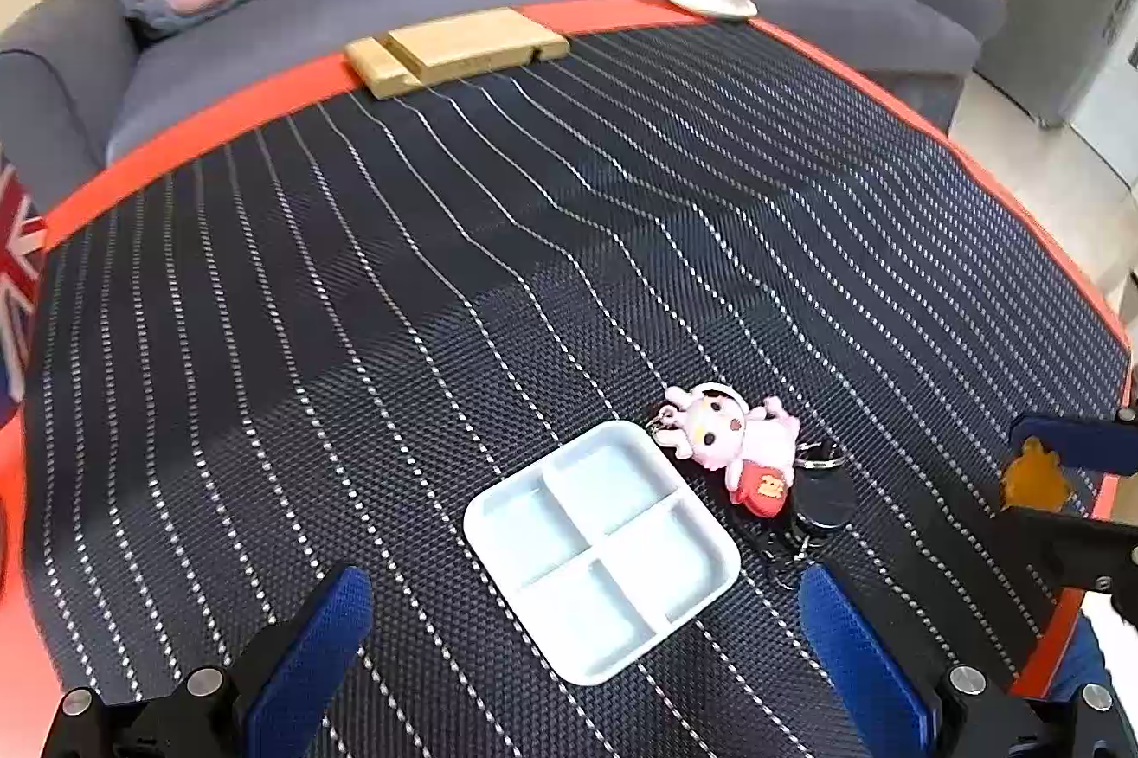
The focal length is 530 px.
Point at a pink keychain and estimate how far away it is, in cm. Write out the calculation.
Location: (707, 424)
Endpoints: (658, 412), (794, 467)
Size in pixels = √((794 − 658)² + (467 − 412)²) = 147 px
True size ≈ 4.4 cm
Depth = focal length × true size ÷ size in pixels = 530 × 4.4 ÷ 147 = 15.9 cm
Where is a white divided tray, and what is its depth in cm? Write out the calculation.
Location: (601, 549)
Endpoints: (539, 460), (666, 636)
Size in pixels = √((666 − 539)² + (636 − 460)²) = 217 px
True size ≈ 5.7 cm
Depth = focal length × true size ÷ size in pixels = 530 × 5.7 ÷ 217 = 13.9 cm
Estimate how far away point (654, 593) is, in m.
0.131
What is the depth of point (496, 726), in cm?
12.0
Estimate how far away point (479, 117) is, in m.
0.240
